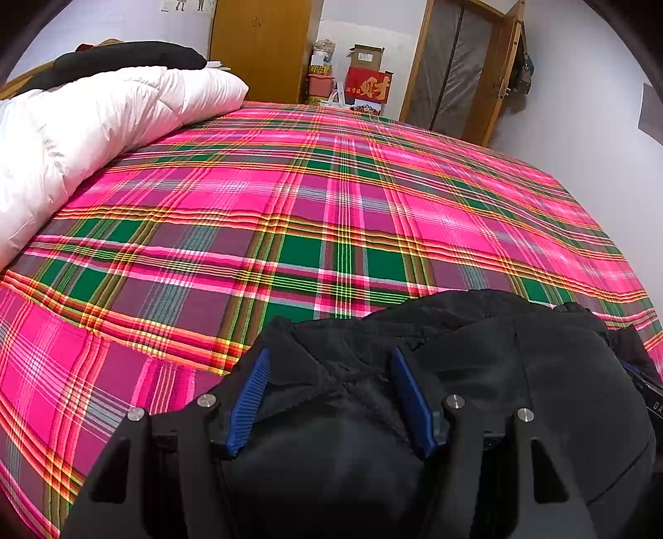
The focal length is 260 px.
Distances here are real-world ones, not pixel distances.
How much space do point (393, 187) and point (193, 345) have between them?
32.3cm

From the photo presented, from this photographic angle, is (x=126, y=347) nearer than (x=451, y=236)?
Yes

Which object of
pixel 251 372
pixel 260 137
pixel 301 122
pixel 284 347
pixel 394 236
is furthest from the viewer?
pixel 301 122

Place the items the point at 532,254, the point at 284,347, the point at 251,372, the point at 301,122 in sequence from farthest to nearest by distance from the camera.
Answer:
the point at 301,122 → the point at 532,254 → the point at 284,347 → the point at 251,372

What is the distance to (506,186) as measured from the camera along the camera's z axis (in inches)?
19.97

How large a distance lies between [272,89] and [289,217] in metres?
1.977

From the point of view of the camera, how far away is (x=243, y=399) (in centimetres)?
7.6

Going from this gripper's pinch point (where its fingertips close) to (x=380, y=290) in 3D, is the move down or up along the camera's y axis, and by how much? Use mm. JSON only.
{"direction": "up", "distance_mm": 30}

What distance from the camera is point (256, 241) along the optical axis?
0.217 m

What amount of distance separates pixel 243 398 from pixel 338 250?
166 millimetres

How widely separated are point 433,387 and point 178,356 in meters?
0.146

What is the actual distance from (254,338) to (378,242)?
0.489 feet

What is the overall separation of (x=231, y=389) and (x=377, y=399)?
0.061 meters

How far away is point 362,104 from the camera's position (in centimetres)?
185.9

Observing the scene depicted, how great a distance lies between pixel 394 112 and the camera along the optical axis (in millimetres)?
2010

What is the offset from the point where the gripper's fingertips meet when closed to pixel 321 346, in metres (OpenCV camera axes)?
(-0.003, -0.003, -0.001)

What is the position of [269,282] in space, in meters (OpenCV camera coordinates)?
(-0.044, -0.002, 0.189)

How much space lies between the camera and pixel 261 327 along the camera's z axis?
0.163 metres

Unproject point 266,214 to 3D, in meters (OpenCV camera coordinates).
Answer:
(-0.062, -0.071, 0.245)

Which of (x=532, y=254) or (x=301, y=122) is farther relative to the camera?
(x=301, y=122)

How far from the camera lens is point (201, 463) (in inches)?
1.79

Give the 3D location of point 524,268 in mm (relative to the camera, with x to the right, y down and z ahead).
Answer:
(254, -21, 257)

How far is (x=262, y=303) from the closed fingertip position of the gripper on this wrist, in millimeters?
68

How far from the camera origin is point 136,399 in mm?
112

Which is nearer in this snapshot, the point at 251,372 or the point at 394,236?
the point at 251,372

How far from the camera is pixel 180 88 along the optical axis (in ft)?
1.273

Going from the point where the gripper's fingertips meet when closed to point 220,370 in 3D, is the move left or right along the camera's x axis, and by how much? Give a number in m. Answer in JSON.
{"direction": "left", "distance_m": 0.065}
